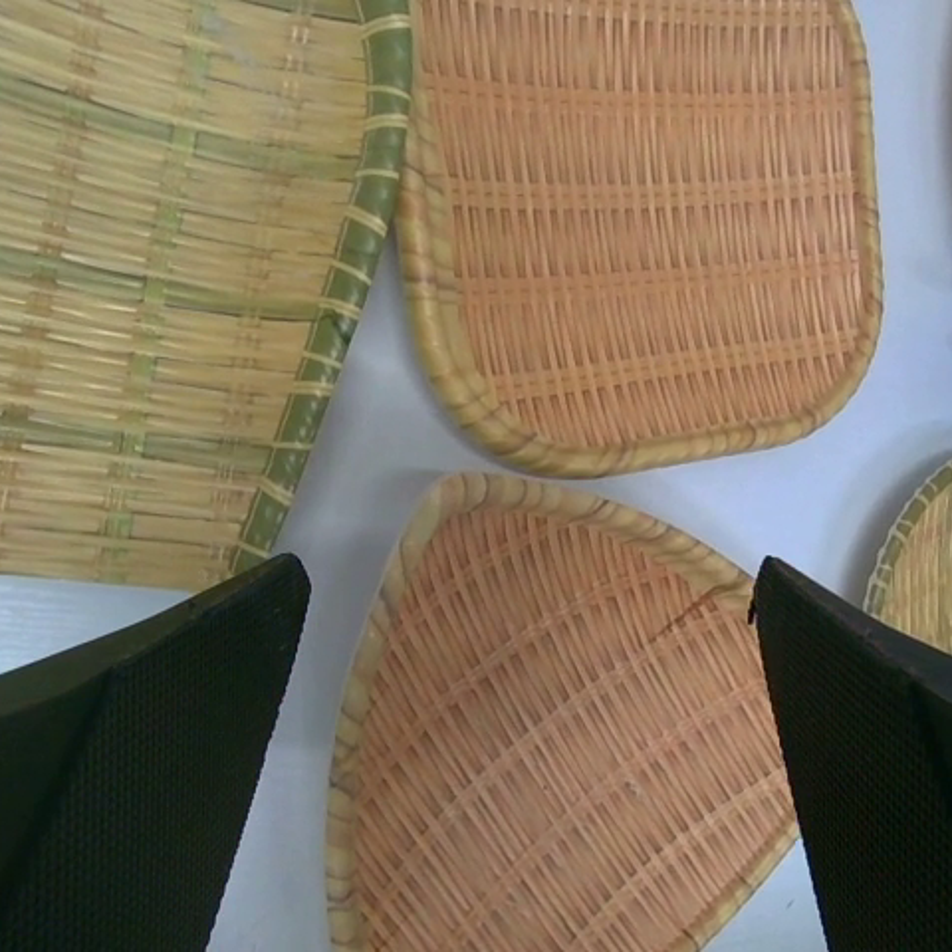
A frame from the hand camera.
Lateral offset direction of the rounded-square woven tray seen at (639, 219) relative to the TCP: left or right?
right
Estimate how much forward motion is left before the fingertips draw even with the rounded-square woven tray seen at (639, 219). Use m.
0.169 m
